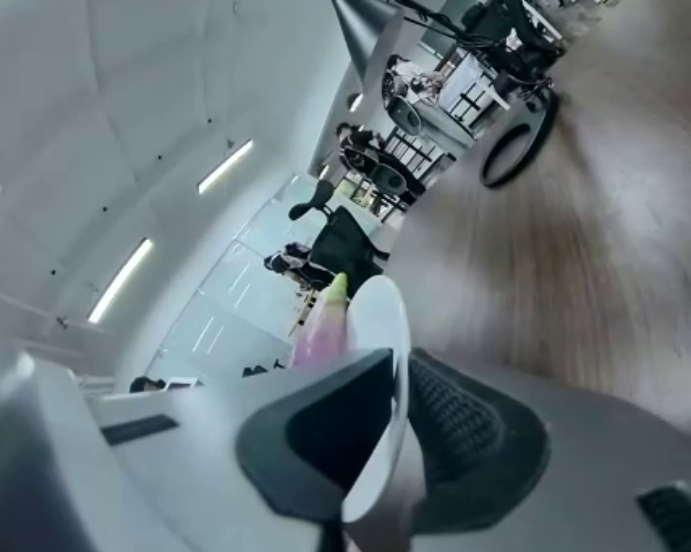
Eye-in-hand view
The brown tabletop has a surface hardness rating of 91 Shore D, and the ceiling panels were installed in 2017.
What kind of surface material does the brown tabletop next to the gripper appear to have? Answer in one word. Wood
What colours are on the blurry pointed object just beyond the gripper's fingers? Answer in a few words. Pink and yellow-green
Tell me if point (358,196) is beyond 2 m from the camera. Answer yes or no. Yes.
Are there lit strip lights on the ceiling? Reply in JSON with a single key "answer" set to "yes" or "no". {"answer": "yes"}
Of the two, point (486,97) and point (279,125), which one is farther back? Point (279,125).
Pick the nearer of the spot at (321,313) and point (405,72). The spot at (321,313).
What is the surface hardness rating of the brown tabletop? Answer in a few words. 91 Shore D
